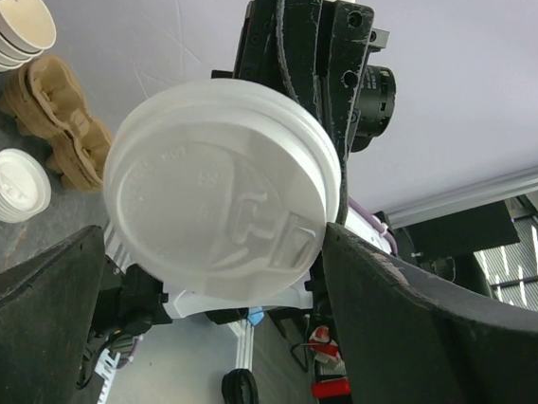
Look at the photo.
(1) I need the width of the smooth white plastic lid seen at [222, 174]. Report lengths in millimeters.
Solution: 76 mm
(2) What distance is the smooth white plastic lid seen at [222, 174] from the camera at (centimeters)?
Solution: 12.8 cm
